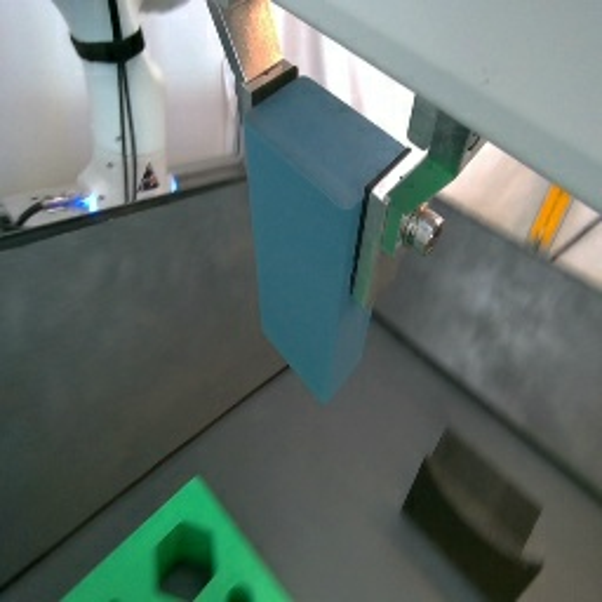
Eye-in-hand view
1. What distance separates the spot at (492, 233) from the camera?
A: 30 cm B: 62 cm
B
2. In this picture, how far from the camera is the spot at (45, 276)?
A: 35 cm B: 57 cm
A
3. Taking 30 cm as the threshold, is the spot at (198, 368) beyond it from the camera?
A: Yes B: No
A
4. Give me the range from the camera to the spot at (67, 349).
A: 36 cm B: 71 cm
A
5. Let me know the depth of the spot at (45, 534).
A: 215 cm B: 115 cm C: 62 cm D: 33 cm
D
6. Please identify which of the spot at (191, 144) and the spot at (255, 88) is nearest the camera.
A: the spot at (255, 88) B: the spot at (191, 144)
A
